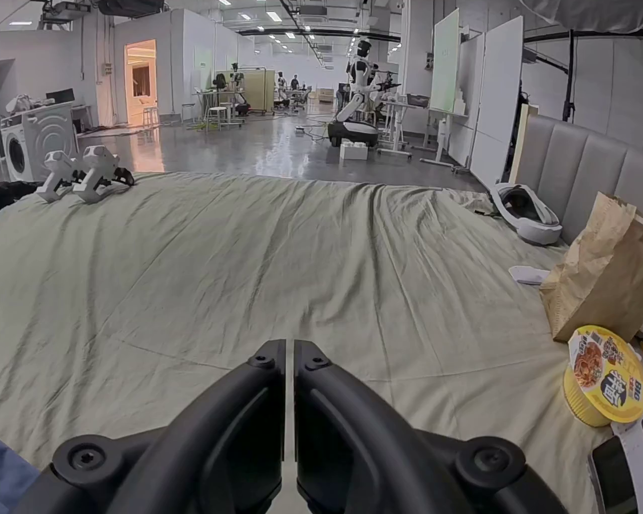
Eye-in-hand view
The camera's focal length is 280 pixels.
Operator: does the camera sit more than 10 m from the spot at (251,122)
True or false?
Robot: false
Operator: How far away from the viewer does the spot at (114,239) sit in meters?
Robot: 0.52 m
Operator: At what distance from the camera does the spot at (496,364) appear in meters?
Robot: 0.35 m
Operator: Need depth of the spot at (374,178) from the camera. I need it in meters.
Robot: 2.74 m
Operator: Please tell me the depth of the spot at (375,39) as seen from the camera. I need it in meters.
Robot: 5.28 m
